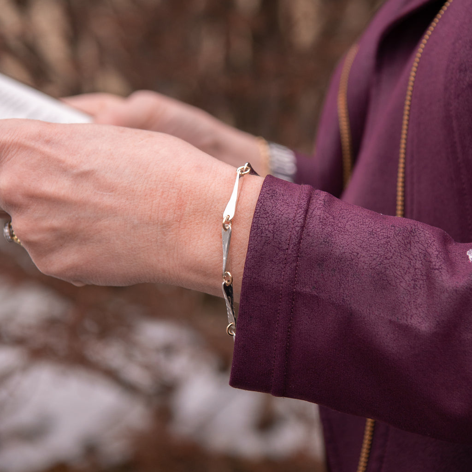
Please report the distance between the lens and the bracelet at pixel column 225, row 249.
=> Roughly 26.5 cm
